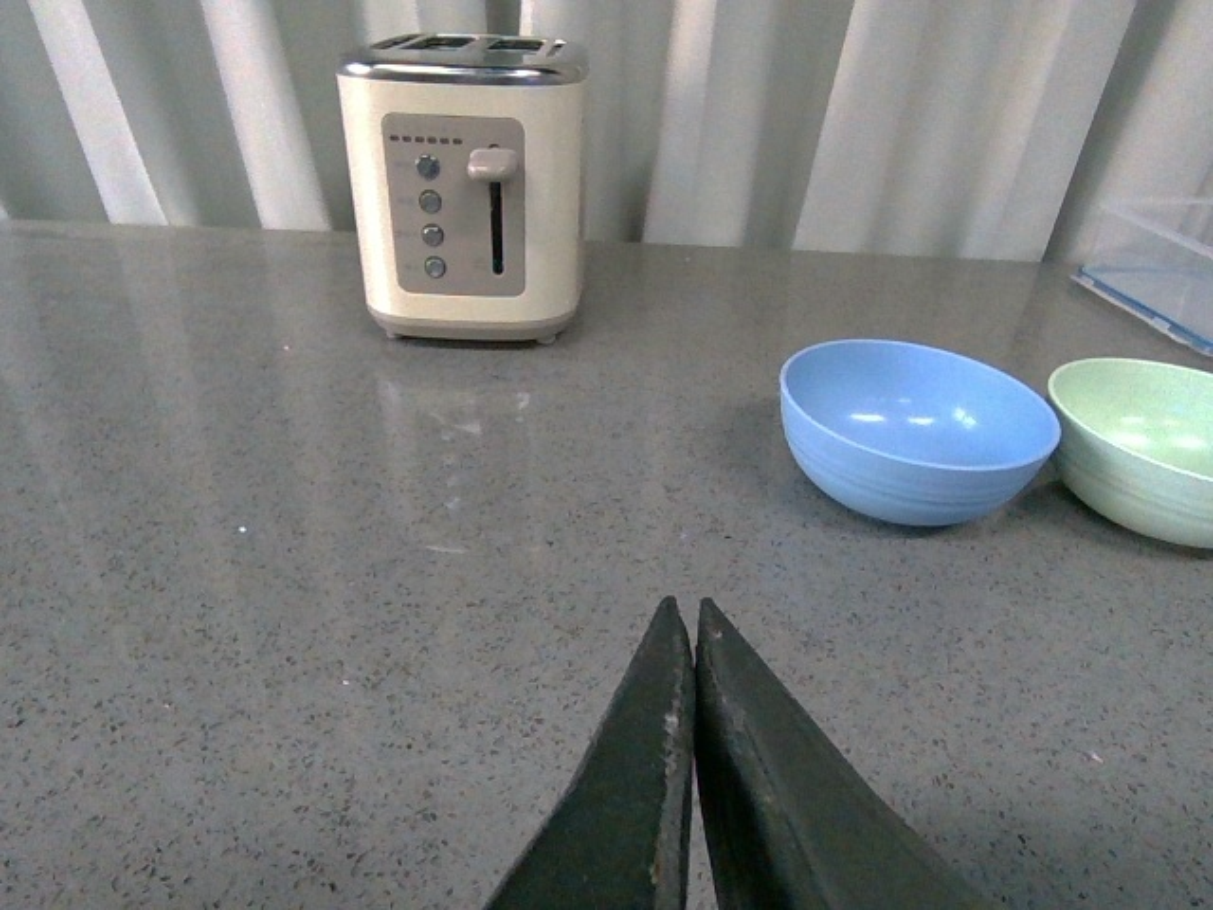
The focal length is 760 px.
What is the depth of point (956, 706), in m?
0.284
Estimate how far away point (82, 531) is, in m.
0.350
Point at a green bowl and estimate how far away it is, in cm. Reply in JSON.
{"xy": [1130, 416], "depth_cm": 43.1}
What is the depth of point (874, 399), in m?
0.435
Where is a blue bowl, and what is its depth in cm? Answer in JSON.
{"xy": [916, 435], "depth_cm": 42.5}
